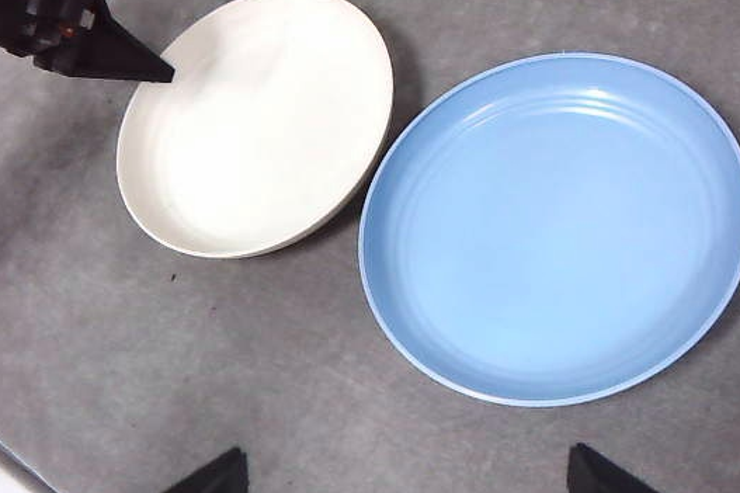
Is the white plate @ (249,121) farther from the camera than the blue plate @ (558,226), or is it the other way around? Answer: The white plate is deeper.
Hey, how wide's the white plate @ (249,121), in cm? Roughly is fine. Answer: Around 20 centimetres, I'd say.
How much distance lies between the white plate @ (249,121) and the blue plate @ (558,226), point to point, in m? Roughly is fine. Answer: roughly 0.23 metres
